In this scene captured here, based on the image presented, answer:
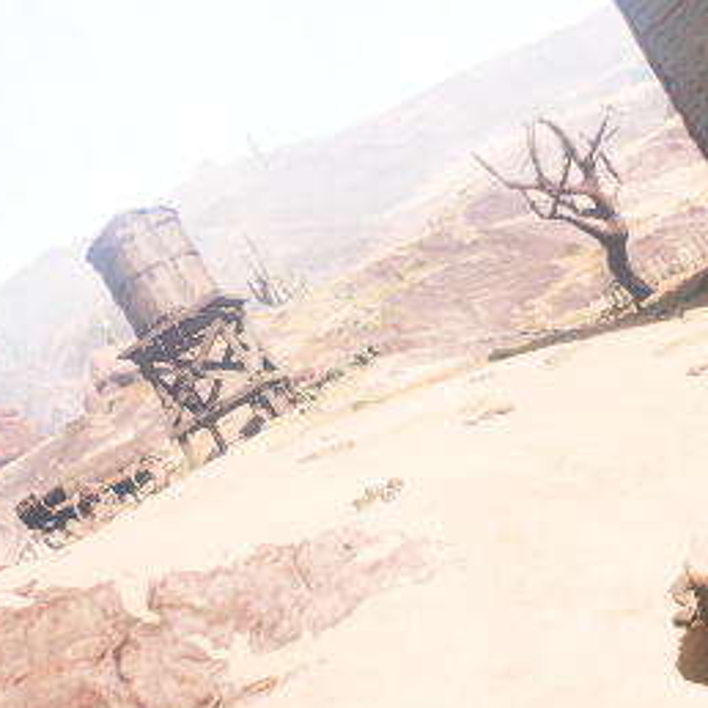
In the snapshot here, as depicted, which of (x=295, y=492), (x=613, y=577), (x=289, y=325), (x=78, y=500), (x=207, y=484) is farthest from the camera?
(x=289, y=325)

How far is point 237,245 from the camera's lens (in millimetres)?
76464

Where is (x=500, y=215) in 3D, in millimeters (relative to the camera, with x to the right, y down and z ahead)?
(9749, -8813, 57443)

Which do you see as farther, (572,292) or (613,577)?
(572,292)

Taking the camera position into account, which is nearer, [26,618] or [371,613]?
[371,613]

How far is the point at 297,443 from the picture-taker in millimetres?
19440

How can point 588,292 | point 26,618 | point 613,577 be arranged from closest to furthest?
point 613,577 → point 26,618 → point 588,292

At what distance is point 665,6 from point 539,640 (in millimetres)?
14199

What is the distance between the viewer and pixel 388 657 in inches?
283

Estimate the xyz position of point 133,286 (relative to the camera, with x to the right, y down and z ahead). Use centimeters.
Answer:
(-545, -159, 2252)

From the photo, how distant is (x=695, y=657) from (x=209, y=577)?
608cm

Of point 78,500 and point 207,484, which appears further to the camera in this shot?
point 78,500

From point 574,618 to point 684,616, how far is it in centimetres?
110

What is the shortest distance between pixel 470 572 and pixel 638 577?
2.22 meters

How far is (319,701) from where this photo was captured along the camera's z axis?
7.17 meters

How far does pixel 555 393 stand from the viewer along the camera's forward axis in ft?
40.0

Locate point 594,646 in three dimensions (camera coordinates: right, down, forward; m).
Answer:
(1.47, 1.78, 5.13)

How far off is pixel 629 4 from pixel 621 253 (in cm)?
942

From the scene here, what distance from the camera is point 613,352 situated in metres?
13.5

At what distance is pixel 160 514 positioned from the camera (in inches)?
645

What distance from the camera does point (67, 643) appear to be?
30.4 feet

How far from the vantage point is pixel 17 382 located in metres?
76.6

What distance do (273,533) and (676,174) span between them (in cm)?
5092
